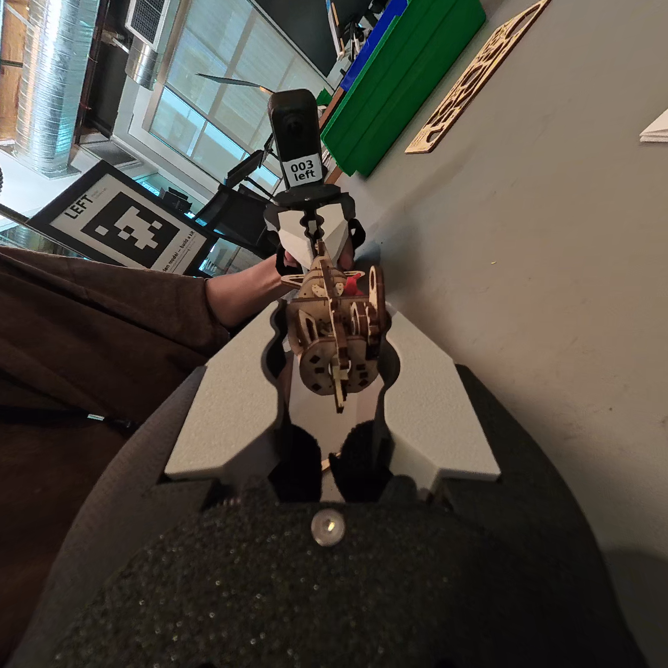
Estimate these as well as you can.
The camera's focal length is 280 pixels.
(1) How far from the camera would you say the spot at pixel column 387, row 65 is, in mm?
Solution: 428 mm
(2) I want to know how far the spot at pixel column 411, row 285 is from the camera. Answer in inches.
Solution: 9.2 in
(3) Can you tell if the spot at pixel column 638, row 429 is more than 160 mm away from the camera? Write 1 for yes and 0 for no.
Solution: 0
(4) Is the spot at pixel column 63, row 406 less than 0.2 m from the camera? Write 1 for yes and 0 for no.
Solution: 0
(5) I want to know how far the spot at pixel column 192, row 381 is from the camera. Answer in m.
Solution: 0.087 m
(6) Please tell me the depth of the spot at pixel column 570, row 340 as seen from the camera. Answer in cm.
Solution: 11.7 cm
